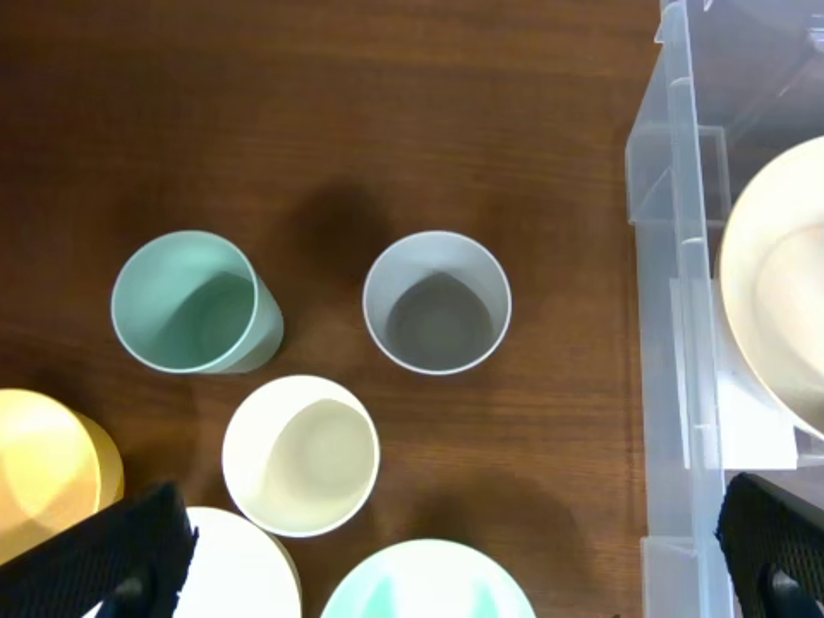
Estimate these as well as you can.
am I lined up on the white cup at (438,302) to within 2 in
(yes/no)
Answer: no
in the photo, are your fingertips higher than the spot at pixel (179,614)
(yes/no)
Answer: yes
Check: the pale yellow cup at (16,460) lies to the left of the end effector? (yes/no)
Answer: yes
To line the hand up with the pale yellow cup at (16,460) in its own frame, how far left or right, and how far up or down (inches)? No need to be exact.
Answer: left by 11 in and down by 6 in
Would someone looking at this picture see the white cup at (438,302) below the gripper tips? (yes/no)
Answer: no
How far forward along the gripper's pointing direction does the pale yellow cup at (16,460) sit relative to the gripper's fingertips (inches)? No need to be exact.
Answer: 8 in
